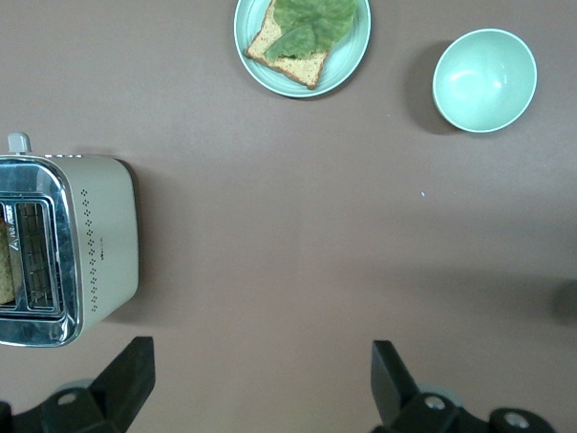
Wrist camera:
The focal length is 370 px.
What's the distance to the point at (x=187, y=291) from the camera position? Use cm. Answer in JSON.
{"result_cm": 64.4}
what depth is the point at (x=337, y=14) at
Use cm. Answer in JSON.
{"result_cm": 52.7}
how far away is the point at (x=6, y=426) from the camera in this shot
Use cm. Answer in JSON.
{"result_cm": 9.7}
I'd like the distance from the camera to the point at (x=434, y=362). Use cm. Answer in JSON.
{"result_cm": 62.7}
